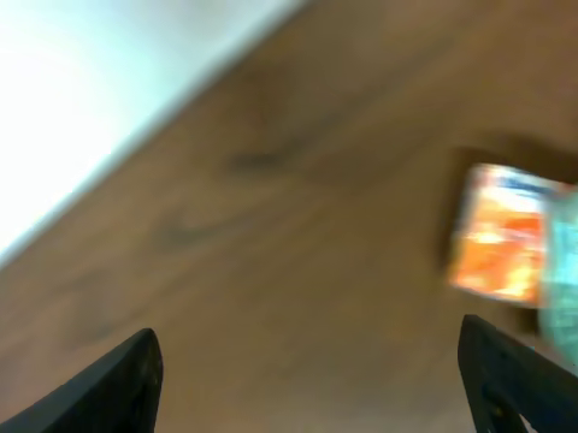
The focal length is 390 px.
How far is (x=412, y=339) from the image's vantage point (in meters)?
0.237

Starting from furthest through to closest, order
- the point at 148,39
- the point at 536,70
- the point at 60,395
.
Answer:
the point at 148,39 → the point at 536,70 → the point at 60,395

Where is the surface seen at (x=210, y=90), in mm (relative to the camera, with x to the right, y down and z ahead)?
(-60, -96, 299)

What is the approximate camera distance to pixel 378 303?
24.5 cm

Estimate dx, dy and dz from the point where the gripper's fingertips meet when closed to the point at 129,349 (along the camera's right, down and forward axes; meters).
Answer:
(-0.036, -0.007, -0.012)

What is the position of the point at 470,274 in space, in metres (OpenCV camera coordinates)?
(0.101, 0.033, 0.215)

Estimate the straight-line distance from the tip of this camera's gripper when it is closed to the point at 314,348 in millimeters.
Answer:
161

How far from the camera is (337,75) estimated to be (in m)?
0.282

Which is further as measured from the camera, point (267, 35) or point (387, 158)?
point (267, 35)

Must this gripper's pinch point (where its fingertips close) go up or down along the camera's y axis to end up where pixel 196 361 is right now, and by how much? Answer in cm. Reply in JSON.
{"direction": "down", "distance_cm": 6.1}

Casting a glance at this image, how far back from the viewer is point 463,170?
0.828 ft

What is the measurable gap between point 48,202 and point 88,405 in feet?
0.942

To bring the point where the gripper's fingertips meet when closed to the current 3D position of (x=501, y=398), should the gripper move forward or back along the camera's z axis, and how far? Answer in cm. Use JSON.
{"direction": "back", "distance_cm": 1.8}

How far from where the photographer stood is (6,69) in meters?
0.273

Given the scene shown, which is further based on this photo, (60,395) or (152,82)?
(152,82)

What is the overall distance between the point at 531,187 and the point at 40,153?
340 millimetres

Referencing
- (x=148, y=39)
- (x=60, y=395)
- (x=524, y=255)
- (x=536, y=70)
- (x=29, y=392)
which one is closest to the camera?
(x=60, y=395)

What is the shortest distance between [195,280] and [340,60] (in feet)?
0.619

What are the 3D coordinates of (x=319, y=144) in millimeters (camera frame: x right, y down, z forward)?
(22, -50, 274)

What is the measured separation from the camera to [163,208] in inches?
11.29

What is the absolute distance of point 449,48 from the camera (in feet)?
0.886

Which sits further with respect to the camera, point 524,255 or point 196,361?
point 196,361

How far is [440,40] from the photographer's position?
273 mm

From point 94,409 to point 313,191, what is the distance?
21.3 cm

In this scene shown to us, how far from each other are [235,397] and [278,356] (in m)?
0.038

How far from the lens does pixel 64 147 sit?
306 millimetres

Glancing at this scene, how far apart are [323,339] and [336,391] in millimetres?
32
